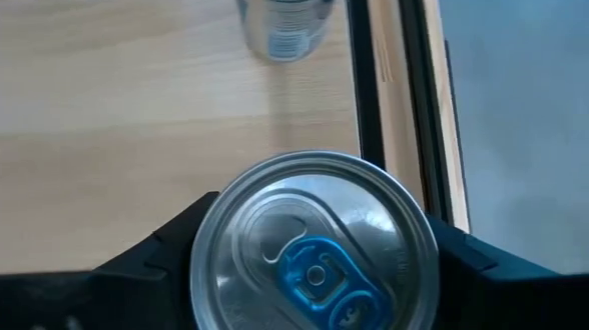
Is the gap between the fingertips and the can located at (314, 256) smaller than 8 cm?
yes
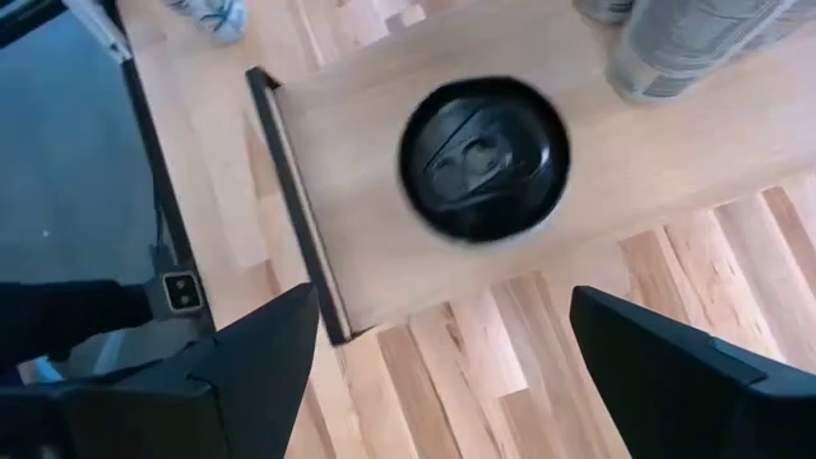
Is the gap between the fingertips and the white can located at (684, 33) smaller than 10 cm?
no
